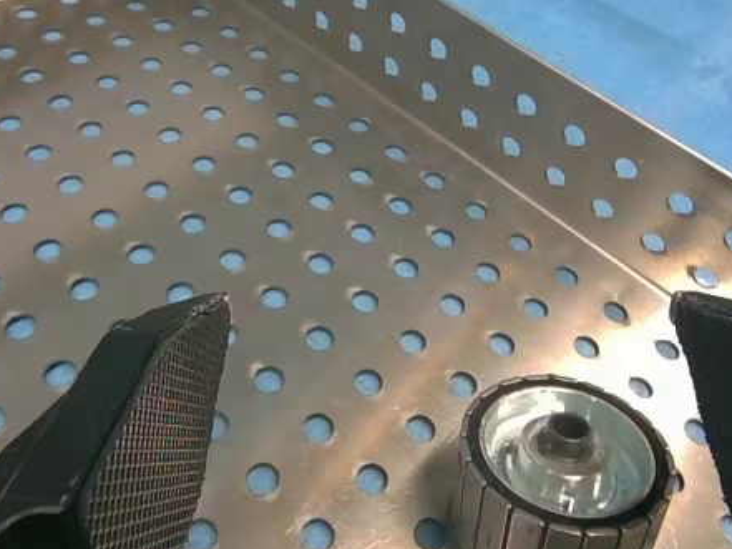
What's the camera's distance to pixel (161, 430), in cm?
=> 7.6 cm.
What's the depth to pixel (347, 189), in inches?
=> 7.8 in.
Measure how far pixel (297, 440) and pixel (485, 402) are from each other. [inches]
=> 1.7 in.
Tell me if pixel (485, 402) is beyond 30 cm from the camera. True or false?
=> False.
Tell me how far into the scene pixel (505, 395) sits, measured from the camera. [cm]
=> 14.1 cm.
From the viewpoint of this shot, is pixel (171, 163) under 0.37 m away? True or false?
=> True.
